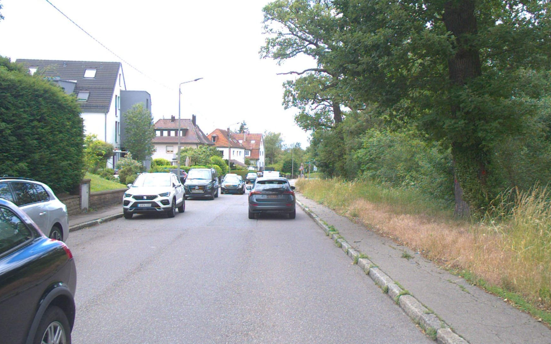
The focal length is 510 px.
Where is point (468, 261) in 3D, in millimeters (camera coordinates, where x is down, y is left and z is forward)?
(1333, -3014, 7930)

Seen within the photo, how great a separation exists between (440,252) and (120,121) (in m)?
57.2

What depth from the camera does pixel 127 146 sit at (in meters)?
58.6

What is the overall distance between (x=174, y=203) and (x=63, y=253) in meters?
15.1

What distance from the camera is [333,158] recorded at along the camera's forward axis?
49.4 meters

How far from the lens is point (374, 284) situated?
782 cm

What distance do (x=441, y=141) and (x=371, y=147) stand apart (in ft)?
68.3

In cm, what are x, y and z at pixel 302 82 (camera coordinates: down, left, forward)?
(-775, -245, 4669)

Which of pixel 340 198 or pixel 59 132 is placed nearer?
pixel 59 132

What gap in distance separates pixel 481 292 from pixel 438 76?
9.31 meters

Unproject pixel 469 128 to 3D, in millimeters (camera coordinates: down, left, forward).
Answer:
(-1069, -5004, 13165)

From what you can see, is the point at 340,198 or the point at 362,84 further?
the point at 340,198

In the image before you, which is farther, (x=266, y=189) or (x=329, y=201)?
(x=329, y=201)

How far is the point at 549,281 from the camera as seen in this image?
19.5 ft

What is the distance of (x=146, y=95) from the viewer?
6241 cm

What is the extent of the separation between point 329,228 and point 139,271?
704 cm

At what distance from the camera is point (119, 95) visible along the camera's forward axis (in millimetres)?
60838

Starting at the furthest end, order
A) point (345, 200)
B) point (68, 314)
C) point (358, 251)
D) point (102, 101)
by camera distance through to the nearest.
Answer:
point (102, 101) → point (345, 200) → point (358, 251) → point (68, 314)

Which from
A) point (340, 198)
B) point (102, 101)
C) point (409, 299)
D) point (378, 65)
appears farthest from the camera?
point (102, 101)

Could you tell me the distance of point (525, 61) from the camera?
15.0 meters

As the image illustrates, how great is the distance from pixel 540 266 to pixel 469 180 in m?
7.91

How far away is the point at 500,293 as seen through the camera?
6.41 metres

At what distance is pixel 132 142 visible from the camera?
2298 inches
